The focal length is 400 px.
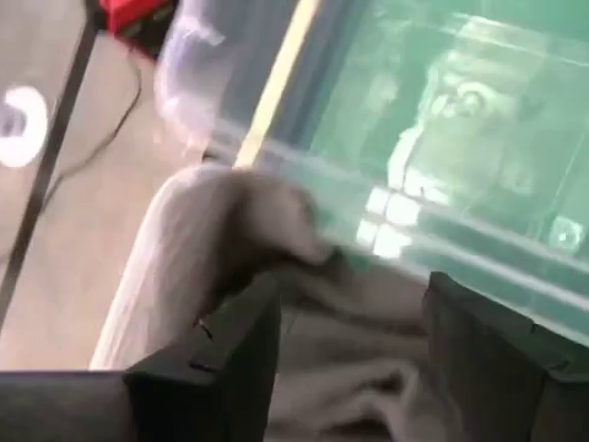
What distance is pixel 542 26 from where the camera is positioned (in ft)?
0.863

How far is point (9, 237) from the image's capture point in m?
1.632

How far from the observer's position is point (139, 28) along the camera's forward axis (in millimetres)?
1092

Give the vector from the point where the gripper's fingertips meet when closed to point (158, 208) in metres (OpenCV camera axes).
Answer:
(-0.076, -0.026, 0.071)

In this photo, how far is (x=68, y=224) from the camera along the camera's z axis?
1.531m

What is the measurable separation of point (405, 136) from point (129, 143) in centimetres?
135.7

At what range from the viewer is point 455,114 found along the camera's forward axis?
0.281 metres

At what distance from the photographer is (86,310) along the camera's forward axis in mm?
1476

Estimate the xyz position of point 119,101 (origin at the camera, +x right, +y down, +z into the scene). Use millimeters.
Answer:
(-634, -435, 1474)

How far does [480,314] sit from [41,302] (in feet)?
5.947

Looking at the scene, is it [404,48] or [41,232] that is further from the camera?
[41,232]

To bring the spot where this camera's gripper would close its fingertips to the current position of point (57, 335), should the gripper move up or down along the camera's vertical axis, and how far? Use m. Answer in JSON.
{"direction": "down", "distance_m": 0.411}

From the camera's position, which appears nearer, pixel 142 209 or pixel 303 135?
pixel 303 135

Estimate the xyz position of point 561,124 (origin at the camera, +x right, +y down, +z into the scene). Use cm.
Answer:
(17.9, -6.4, 25.5)

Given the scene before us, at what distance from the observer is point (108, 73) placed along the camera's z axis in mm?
1500

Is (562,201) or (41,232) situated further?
(41,232)

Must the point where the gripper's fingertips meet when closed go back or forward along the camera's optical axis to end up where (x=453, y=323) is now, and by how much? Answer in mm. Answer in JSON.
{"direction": "back", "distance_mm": 25}

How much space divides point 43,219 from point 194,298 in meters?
1.672

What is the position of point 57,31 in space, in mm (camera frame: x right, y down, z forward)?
(-933, -746, 1604)

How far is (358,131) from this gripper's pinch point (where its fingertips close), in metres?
0.217

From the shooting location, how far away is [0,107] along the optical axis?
150.1cm

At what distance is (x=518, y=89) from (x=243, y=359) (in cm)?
28.2

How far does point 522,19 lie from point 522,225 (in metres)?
0.144

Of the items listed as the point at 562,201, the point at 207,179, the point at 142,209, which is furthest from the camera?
the point at 142,209

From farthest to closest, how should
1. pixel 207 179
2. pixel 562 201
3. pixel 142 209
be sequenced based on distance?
pixel 142 209, pixel 562 201, pixel 207 179

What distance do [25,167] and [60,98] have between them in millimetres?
312

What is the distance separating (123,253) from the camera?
1433 mm
